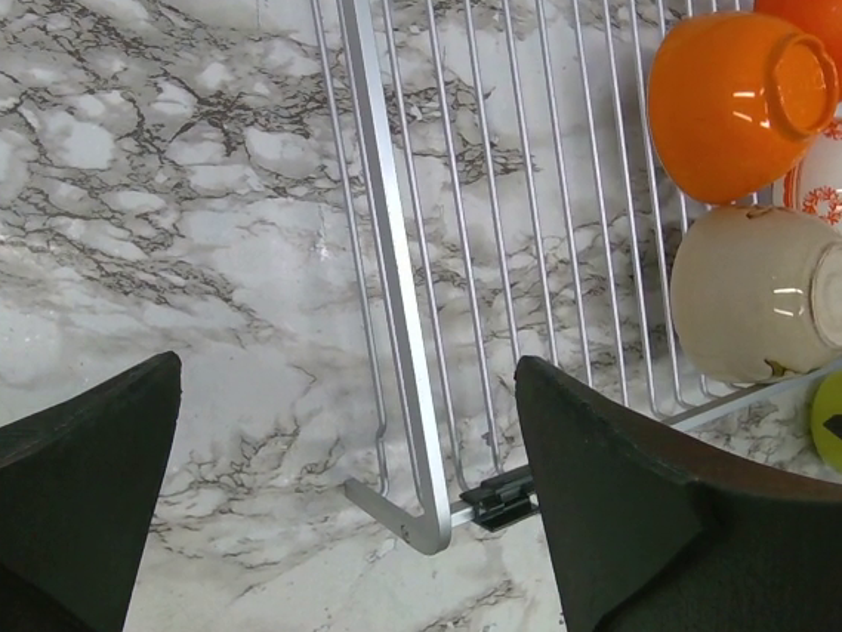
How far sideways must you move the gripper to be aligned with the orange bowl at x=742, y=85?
20.6 cm to the right
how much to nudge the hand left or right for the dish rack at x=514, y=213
9.4 cm to the right
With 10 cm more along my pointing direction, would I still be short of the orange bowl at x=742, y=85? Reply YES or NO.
YES
